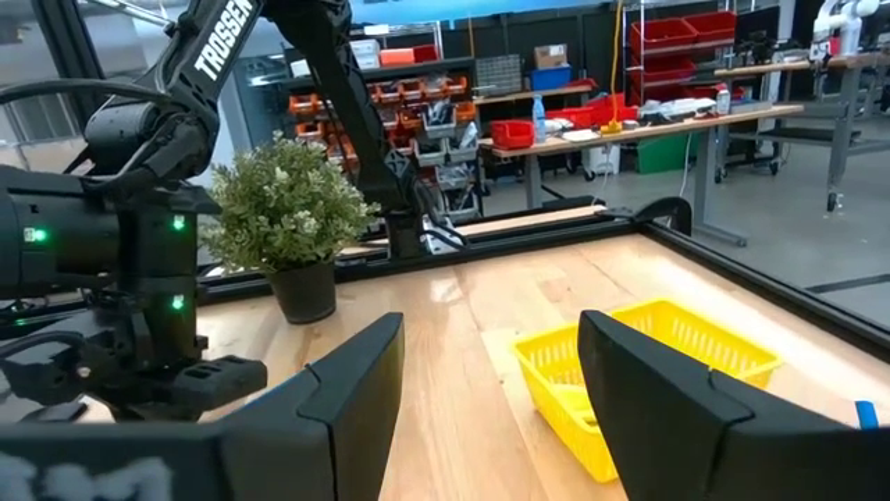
side shift to align with the plant at pixel (298, 213)	left: 16.7 centimeters
lateral move to align with the yellow basket at pixel (659, 319)	right: 17.1 centimeters
the yellow basket at pixel (659, 319) ahead of fingertips along the gripper's axis	24.2 centimeters
